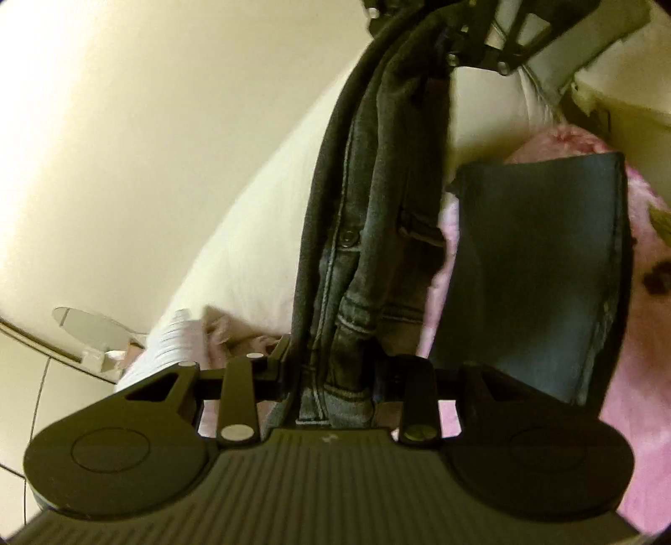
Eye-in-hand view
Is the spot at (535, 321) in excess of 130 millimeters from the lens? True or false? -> True.
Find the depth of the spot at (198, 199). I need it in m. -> Around 0.802 meters.
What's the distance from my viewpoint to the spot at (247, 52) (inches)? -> Roughly 20.9 inches from the viewpoint.
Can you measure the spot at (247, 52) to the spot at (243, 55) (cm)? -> Estimated: 1.2 centimeters.
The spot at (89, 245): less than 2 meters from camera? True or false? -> True.
